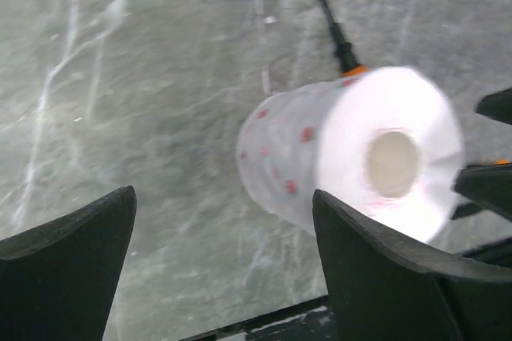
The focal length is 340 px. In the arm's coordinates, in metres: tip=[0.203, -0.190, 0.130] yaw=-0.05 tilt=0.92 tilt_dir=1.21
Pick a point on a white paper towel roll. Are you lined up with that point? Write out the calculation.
White paper towel roll: pixel (350, 137)
Going straight down, the gripper lands at: (170, 174)
Gap right in the picture ≈ 0.071 m
Gap up in the picture ≈ 0.028 m
Picture right, in the arm's axes = (cos(yaw), sin(yaw)) = (cos(-0.05), sin(-0.05)) = (0.999, -0.050)
Picture up, in the arm's axes = (-sin(yaw), cos(yaw)) = (0.050, 0.999)
Move = gap right · picture right + gap up · picture up = 0.071 · (0.999, -0.050) + 0.028 · (0.050, 0.999) = (0.072, 0.024) m
Goal = tip + move = (0.203, -0.190) + (0.072, 0.024) = (0.275, -0.166) m
Distance to move = √(0.072² + 0.024²) = 0.076 m
Lined up (within 0.02 m)? 0.076 ≥ 0.02, so no
